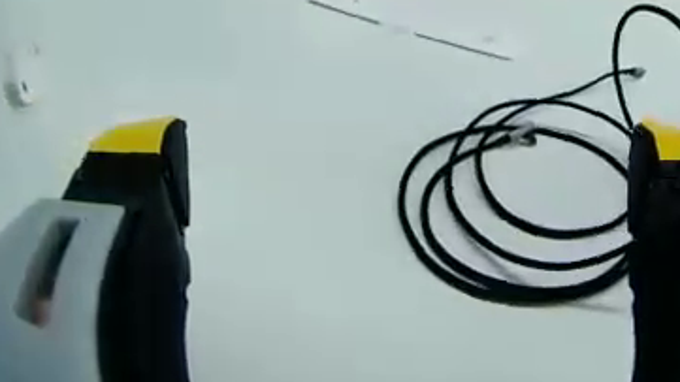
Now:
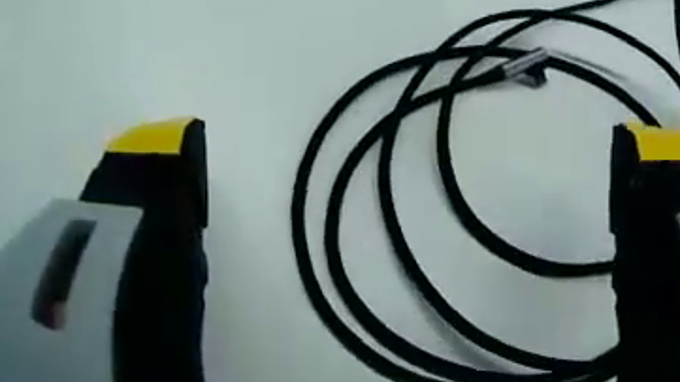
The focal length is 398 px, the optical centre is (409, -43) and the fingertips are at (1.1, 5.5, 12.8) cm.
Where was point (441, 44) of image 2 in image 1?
[467, 125]
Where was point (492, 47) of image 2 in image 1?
[499, 125]
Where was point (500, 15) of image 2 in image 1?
[502, 105]
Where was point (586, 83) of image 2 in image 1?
[566, 142]
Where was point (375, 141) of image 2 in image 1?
[438, 180]
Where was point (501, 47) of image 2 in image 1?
[505, 125]
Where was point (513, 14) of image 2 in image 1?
[511, 103]
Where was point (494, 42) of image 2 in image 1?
[500, 122]
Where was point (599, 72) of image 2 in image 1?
[575, 135]
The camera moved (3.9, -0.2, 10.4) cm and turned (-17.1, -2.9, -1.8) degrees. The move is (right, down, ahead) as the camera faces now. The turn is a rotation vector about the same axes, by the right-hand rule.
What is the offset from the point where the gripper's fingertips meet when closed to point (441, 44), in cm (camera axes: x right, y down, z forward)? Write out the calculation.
Same point in image 1: (467, 125)
Lens distortion: too large to triangulate
Estimated depth ≈ 18.7 cm
Right of the camera = (x - centre x) · depth / focal length = (441 - 409) · 18.7 / 398 = 1.5 cm
Down from the camera = (y - centre y) · depth / focal length = (44 - (-43)) · 18.7 / 398 = 4.1 cm
Offset = (right, down, depth) - fingertips = (1.5, 4.1, 18.7) - (1.1, 5.5, 12.8) = (0.4, -1.4, 5.9) cm
Would the fingertips close on that exact spot? no
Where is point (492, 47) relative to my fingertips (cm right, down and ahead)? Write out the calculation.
Same point in image 1: (499, 125)
Lens distortion: too large to triangulate
Estimated depth ≈ 18.8 cm
Right of the camera ≈ 4.1 cm
Down from the camera ≈ 4.4 cm
Offset = (right, down, depth) - fingertips = (4.1, 4.4, 18.8) - (1.1, 5.5, 12.8) = (3.0, -1.1, 6.0) cm
Would the fingertips close on that exact spot? no
